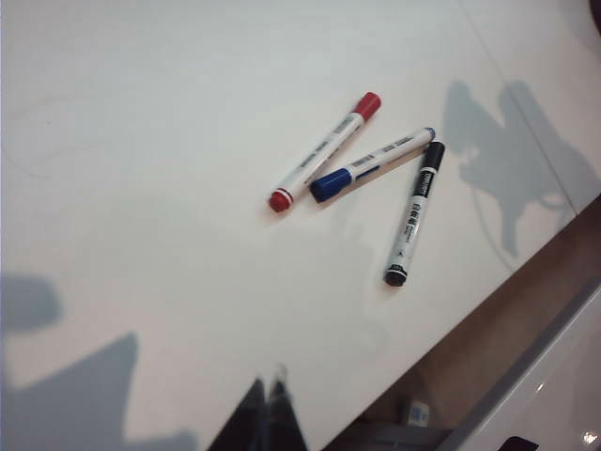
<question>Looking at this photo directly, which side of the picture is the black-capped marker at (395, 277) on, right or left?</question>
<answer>Right</answer>
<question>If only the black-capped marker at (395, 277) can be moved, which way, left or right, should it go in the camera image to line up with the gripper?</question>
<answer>Left</answer>
